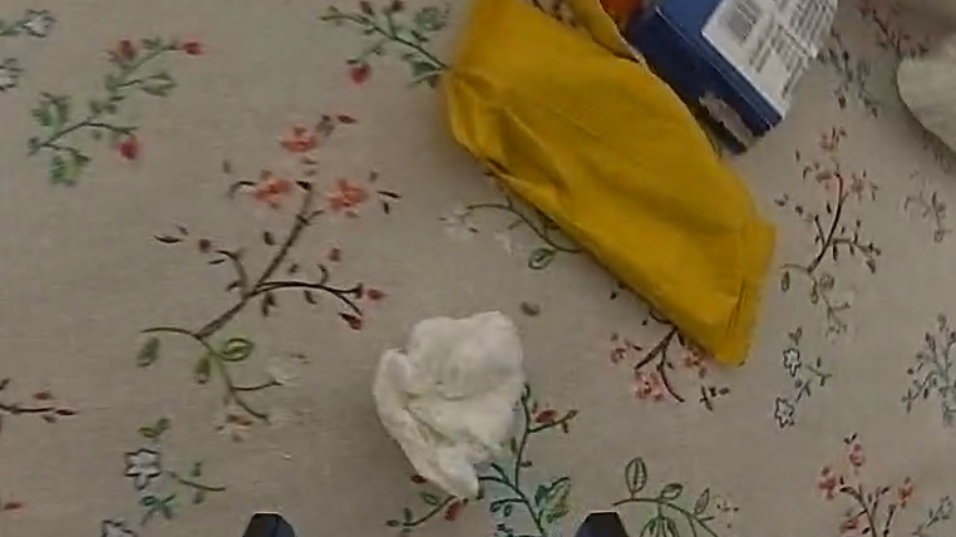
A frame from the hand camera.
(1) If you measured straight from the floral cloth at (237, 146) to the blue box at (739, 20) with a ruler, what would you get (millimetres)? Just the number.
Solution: 172
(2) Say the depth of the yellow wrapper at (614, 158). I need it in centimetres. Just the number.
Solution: 22.0
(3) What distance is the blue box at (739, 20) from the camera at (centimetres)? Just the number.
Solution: 23.6
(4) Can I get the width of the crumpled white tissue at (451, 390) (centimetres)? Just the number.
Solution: 3.6
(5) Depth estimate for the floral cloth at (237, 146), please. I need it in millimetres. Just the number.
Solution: 198
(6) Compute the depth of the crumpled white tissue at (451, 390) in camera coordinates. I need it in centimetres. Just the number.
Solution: 18.7
